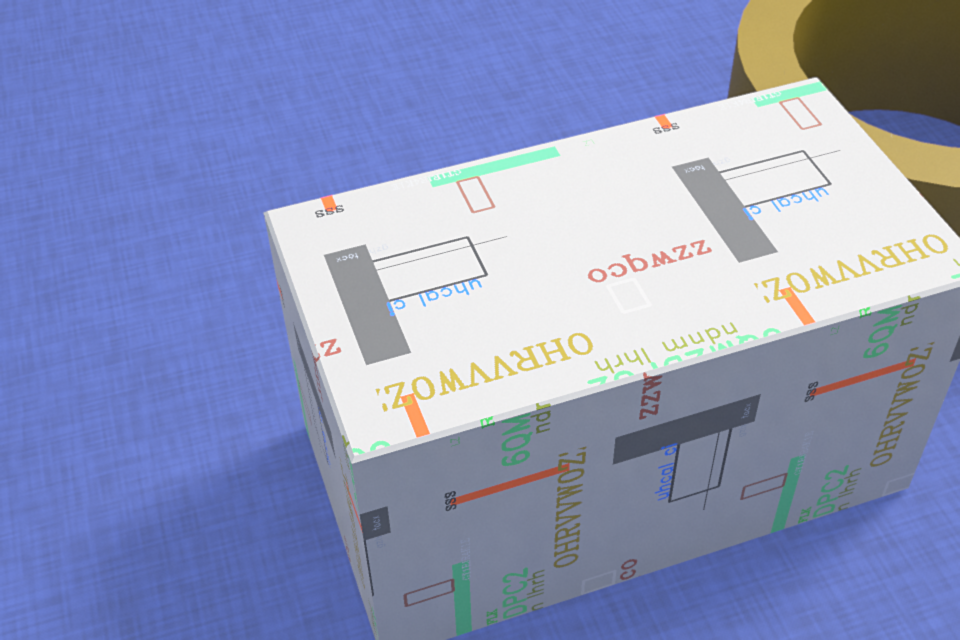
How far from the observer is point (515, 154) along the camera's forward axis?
0.261 metres

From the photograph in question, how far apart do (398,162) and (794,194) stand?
0.479 ft

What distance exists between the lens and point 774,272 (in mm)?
237

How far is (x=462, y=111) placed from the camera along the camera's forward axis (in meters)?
0.383

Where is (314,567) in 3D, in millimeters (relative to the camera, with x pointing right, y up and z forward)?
(-36, -54, 276)

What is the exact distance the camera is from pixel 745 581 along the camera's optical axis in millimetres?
272

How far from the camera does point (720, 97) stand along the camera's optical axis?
385 millimetres

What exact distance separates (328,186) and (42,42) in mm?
123

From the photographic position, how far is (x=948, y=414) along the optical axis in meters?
0.301

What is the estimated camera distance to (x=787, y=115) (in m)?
0.268

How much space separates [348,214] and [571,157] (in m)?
0.048

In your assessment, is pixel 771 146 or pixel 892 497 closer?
pixel 771 146

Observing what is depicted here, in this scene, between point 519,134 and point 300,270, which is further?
point 519,134

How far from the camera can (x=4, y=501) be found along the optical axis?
289 mm

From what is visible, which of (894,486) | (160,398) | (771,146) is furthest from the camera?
(160,398)

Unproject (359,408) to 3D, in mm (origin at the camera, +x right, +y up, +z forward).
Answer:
(-21, -15, 216)

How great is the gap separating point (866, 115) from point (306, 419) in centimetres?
19.7

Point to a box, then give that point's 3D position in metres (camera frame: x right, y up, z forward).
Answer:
(613, 352), at (0.024, -0.006, 0.224)
